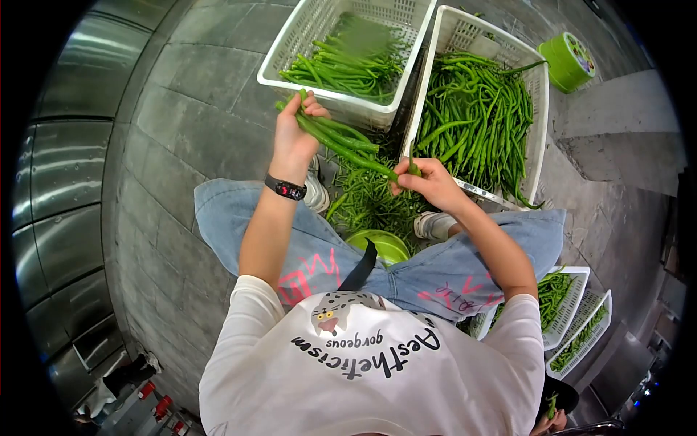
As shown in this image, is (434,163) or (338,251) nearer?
(434,163)

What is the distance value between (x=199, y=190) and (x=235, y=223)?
9.2 centimetres

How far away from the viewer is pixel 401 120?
72.4cm

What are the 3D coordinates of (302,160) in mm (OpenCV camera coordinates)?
(-70, -87, 292)

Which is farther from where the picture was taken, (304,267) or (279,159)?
(304,267)

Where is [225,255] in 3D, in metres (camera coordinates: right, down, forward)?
(-0.232, 0.057, 0.354)

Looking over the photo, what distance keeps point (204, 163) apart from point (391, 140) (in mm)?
815

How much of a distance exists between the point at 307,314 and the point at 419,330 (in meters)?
0.175

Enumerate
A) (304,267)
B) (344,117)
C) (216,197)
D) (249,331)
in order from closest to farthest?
(249,331) → (216,197) → (304,267) → (344,117)

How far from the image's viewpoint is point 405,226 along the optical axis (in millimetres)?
758

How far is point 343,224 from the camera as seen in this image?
803mm

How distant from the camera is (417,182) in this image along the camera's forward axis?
0.283 m

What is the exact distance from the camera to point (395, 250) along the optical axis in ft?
2.122

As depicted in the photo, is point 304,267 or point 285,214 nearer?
point 285,214

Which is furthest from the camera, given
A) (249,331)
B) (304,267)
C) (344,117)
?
(344,117)

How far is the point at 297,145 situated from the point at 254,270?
202mm

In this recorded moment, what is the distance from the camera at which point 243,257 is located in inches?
12.73

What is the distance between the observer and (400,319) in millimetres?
282

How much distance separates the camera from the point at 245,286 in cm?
30.6

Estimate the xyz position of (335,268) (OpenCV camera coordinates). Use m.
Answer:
(-0.036, 0.085, 0.421)

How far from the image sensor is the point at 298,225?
41.6 centimetres

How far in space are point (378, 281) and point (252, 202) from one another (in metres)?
0.288

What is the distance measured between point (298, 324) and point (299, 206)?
0.723ft
